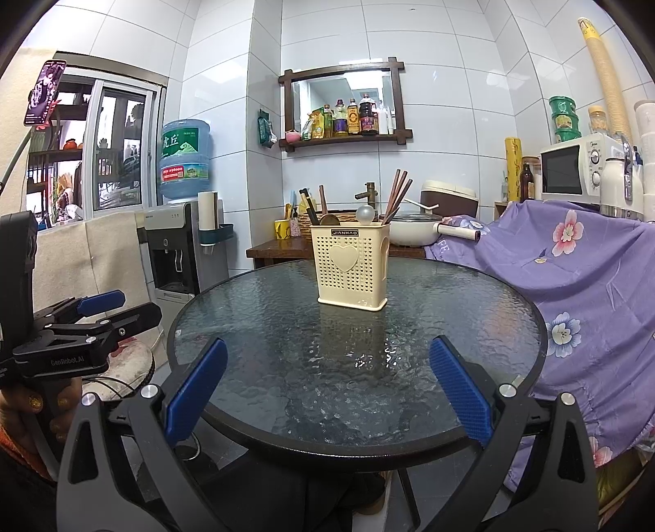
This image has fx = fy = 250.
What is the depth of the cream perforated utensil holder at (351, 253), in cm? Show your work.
True span ≈ 16.1 cm
Opposite edges: (348, 306), (350, 222)
Span in the image = √((350 - 348)² + (306 - 222)²) = 84 px
Depth = focal length × true span / span in the image = 250 × 16.1 / 84 = 47.9 cm
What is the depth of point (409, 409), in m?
0.220
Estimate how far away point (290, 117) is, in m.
1.367
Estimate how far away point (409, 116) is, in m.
1.224
